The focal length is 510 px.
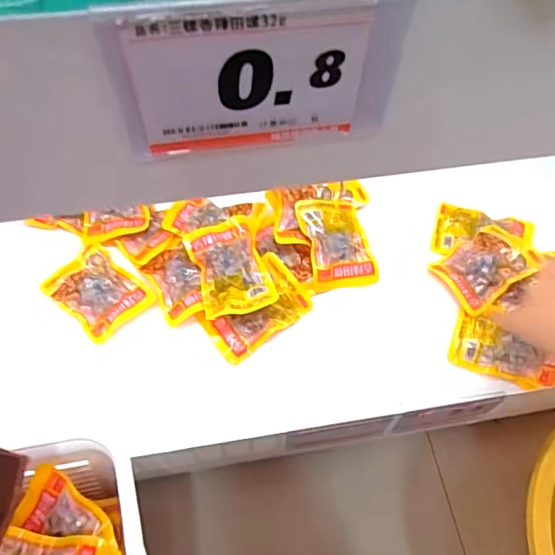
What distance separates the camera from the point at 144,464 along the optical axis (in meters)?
0.46

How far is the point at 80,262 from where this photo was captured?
596mm

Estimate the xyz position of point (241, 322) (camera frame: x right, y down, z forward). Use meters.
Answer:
(-0.040, 0.050, 0.564)

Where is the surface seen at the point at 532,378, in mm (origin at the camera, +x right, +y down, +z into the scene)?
(267, 106, 533)

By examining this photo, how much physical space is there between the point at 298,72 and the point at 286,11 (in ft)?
0.08

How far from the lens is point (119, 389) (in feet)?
1.77

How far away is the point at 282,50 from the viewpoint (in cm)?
17.1

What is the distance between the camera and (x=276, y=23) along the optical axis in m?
0.16

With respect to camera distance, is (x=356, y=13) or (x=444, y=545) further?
(x=444, y=545)

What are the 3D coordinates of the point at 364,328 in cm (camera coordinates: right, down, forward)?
(9.9, 5.8, 58.4)

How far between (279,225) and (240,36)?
452 mm

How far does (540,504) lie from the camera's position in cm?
47.5

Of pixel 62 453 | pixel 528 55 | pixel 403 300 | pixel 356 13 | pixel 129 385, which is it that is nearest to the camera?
pixel 356 13

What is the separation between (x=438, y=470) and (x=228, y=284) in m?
0.34

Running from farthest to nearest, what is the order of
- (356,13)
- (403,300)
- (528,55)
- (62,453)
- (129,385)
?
(403,300) > (129,385) > (62,453) > (528,55) > (356,13)

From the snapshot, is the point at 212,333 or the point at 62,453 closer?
the point at 62,453

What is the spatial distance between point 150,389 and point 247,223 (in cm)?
21.5

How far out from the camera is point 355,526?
23.29 inches

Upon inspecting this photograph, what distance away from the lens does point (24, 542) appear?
0.39m

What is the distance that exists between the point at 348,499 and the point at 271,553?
108mm

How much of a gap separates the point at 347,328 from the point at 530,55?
1.341 feet

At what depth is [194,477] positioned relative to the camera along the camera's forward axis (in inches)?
22.90

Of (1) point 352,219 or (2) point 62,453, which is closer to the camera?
(2) point 62,453
